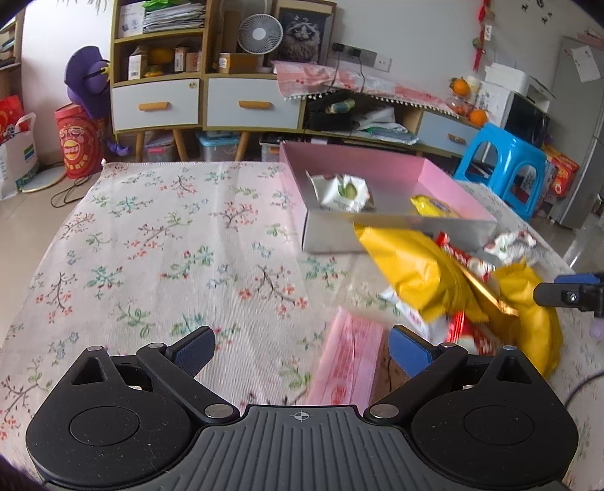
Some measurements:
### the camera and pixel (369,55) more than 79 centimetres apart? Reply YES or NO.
YES.

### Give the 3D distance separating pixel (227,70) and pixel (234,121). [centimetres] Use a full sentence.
A straight line from pixel (227,70) to pixel (234,121) would be 21.3 centimetres long.

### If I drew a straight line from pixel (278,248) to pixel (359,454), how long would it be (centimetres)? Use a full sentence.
Pixel (278,248) and pixel (359,454) are 23.5 centimetres apart.

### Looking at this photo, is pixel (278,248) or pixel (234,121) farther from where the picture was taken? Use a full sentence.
Between pixel (278,248) and pixel (234,121), the one lying at greater depth is pixel (234,121).

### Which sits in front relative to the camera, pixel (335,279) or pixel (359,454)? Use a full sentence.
Checking pixel (335,279) against pixel (359,454), the one with less depth is pixel (359,454).

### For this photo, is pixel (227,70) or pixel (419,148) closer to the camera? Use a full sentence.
In the depth comparison of pixel (227,70) and pixel (419,148), the closer one is pixel (227,70).

